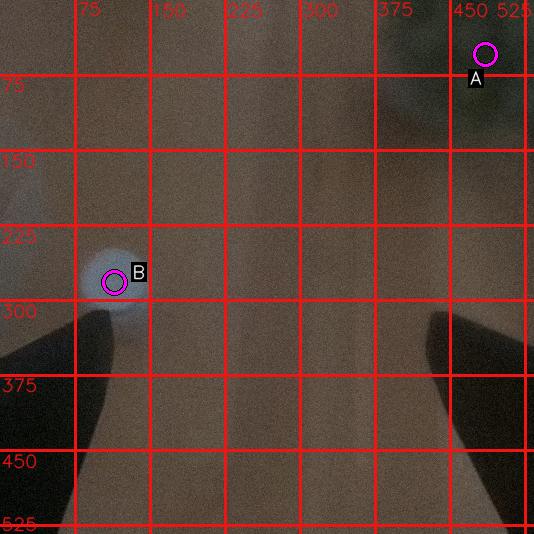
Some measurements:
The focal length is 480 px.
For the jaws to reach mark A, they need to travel 15 cm to the right, 7 cm up and 22 cm forward.
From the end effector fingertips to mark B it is 17 cm.
